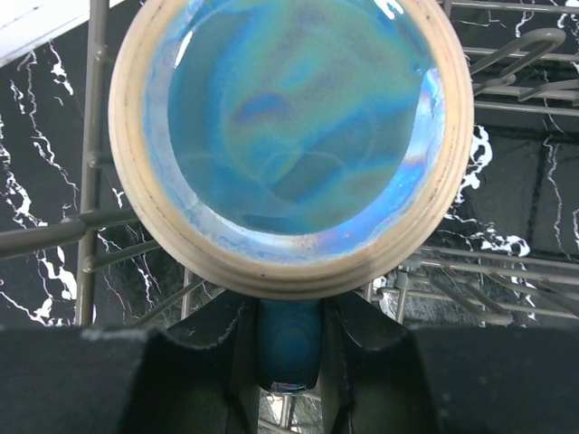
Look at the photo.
- measured depth of the teal cup seen at (x=289, y=136): 8.4 centimeters
- the point at (x=208, y=415) depth estimate: 6.1 centimeters
- closer to viewer the point at (x=494, y=116) vs the point at (x=321, y=272): The point at (x=321, y=272)
